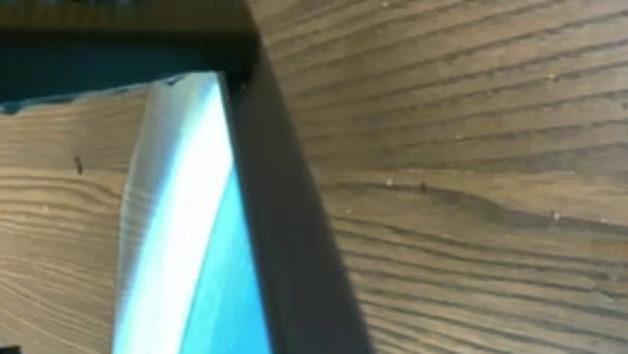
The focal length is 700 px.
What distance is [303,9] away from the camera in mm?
258

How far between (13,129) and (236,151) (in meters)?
0.38

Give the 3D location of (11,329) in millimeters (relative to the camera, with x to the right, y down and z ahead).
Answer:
(-194, 98, 426)

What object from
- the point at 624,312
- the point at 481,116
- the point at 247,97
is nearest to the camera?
the point at 247,97

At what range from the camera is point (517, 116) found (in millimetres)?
211

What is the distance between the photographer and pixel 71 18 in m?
0.07

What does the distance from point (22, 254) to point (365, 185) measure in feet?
0.86

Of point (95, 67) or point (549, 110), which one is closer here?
point (95, 67)

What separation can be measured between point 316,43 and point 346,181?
0.05 metres

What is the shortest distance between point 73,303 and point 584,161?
0.920 feet

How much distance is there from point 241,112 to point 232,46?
0.01 meters

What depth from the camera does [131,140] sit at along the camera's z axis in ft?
1.08

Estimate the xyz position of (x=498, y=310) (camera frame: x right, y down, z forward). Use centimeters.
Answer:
(5.5, 4.0, 21.9)

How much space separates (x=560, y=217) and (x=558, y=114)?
2.9 centimetres

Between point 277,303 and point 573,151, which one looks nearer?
point 277,303

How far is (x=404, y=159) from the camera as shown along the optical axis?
236 millimetres

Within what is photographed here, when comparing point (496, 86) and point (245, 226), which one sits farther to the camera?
point (496, 86)

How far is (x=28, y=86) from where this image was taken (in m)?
0.07

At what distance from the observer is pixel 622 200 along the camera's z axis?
19.4cm

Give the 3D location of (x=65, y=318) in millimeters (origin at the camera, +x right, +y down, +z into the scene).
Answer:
(-142, 81, 383)

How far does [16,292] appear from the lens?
41.8cm

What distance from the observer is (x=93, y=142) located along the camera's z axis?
0.35 m

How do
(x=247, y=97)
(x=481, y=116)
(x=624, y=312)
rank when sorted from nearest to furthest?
(x=247, y=97)
(x=624, y=312)
(x=481, y=116)
